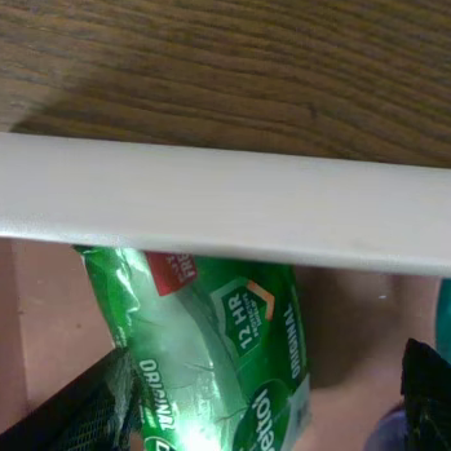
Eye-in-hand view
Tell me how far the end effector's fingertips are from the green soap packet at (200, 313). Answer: about 1.9 cm
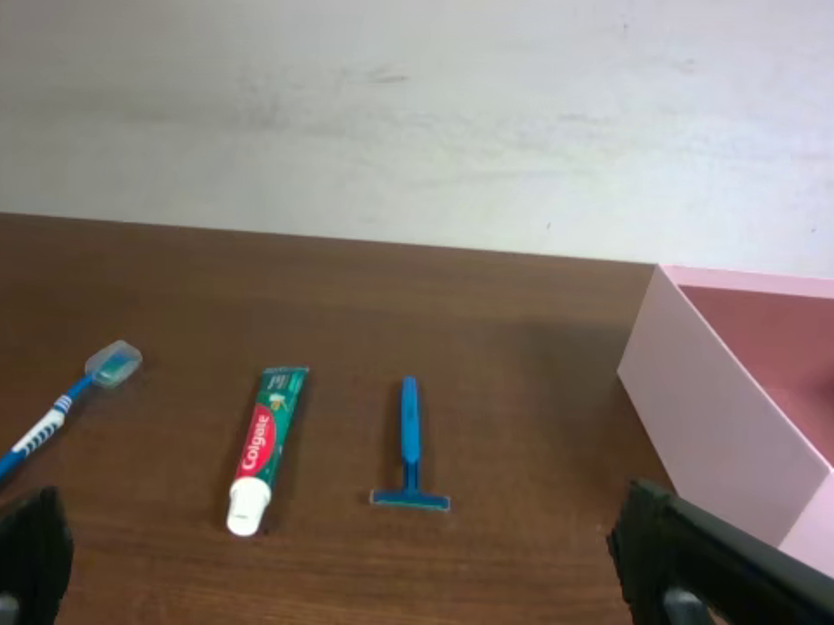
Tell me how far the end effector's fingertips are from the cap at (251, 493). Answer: about 20.5 cm
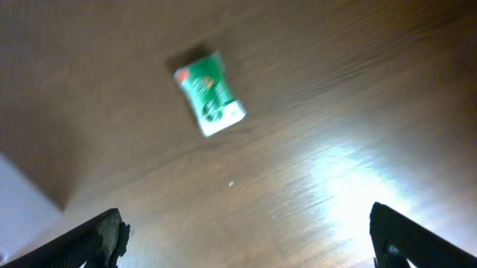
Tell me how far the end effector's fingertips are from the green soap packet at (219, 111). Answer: about 21.3 cm
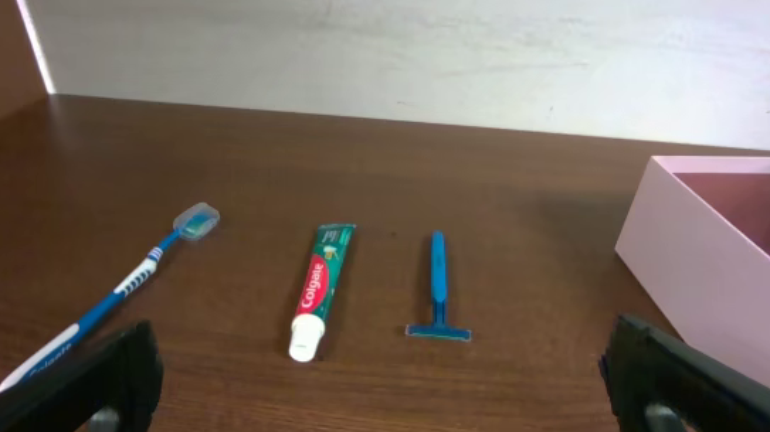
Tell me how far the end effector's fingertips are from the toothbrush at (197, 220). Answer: about 33.6 cm
